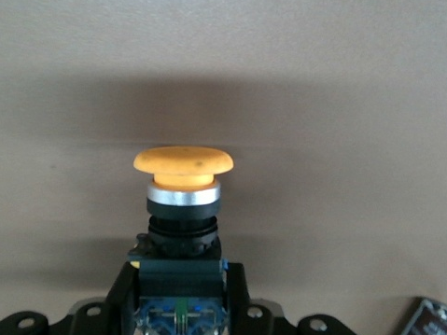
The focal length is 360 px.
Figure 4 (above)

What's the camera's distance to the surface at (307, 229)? The depth is 19.0 cm.
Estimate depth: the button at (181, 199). Maybe 13.6 cm.
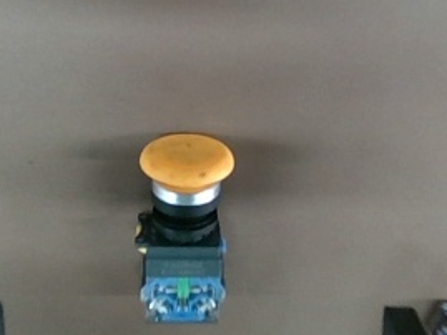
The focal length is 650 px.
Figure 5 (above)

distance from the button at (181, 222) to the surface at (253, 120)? About 5.4 cm, straight-line.
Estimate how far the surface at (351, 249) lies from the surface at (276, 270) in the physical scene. About 3.7 cm apart.
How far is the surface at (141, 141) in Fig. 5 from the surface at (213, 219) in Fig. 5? Close to 4.6 cm.
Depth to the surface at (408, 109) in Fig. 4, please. It's 17.4 cm away.
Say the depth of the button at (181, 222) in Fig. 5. 27.0 cm from the camera.
